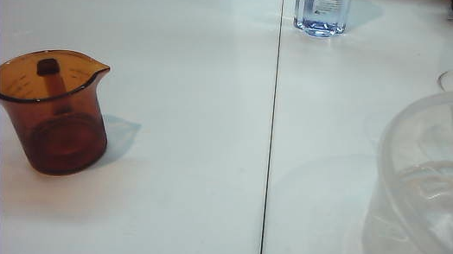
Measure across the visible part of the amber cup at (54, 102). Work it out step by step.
True size: about 8.1 cm
Opposite edges: (54, 50), (54, 174)
Apparent size = 174 - 50 = 124 px
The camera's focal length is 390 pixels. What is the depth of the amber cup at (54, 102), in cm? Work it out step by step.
Distance from the camera = focal length * true size / apparent size = 390 * 8.1 / 124 = 25.5 cm
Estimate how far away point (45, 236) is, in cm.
22.2
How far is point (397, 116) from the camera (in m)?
0.336
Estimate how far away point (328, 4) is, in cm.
42.8
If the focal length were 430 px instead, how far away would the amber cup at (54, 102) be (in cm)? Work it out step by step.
Distance from the camera = focal length * true size / apparent size = 430 * 8.1 / 124 = 28.1 cm
